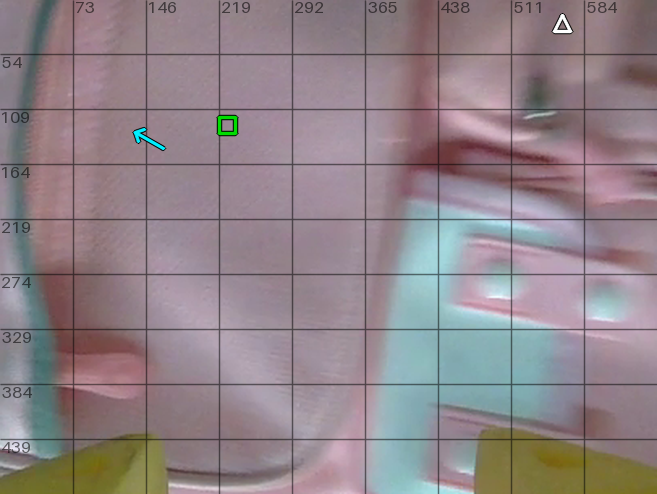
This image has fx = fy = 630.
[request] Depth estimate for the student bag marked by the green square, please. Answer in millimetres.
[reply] 197 mm.
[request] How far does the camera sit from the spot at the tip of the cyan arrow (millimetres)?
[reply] 199 mm.
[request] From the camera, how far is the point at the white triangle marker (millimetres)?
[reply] 181 mm.
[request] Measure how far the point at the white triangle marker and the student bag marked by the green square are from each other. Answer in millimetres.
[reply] 104 mm.
